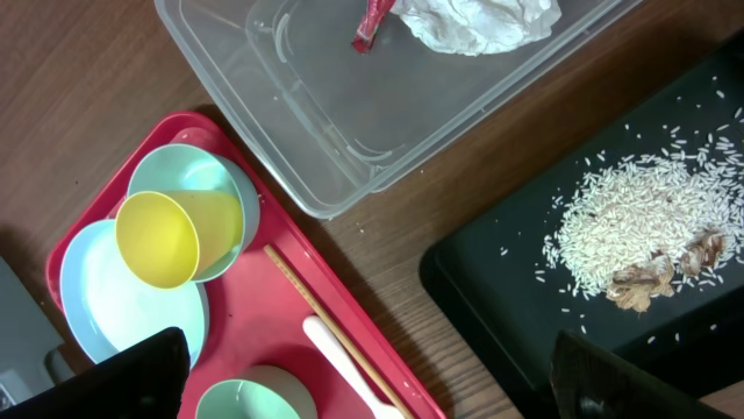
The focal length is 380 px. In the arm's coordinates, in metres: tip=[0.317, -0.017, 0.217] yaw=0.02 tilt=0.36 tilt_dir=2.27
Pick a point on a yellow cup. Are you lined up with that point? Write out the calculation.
Yellow cup: at (179, 226)
Going straight down, the gripper lands at: (433, 210)
Gap right in the picture ≈ -0.198 m
Gap up in the picture ≈ -0.012 m
Picture right, in the arm's axes = (cos(yaw), sin(yaw)) = (cos(0.02), sin(0.02)) = (1.000, 0.020)
Picture up, in the arm's axes = (-sin(yaw), cos(yaw)) = (-0.020, 1.000)
Move = gap right * picture right + gap up * picture up = -0.198 * (1.000, 0.020) + (-0.012) * (-0.020, 1.000) = (-0.198, -0.016) m
Goal = tip + move = (0.317, -0.017) + (-0.198, -0.016) = (0.119, -0.033) m
Length of the move = sqrt((-0.198)^2 + (-0.016)^2) = 0.199 m
Lined up (within 0.02 m)? 0.199 >= 0.02, so no
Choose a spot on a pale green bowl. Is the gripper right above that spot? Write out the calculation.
Pale green bowl: at (179, 168)
Going straight down, the gripper lands at: (433, 210)
Gap right in the picture ≈ -0.228 m
Gap up in the picture ≈ 0.034 m
Picture right, in the arm's axes = (cos(yaw), sin(yaw)) = (cos(0.02), sin(0.02)) = (1.000, 0.020)
Picture up, in the arm's axes = (-sin(yaw), cos(yaw)) = (-0.020, 1.000)
Move = gap right * picture right + gap up * picture up = -0.228 * (1.000, 0.020) + 0.034 * (-0.020, 1.000) = (-0.229, 0.029) m
Goal = tip + move = (0.317, -0.017) + (-0.229, 0.029) = (0.088, 0.012) m
Length of the move = sqrt((-0.229)^2 + 0.029^2) = 0.231 m
Lined up (within 0.02 m)? 0.231 >= 0.02, so no
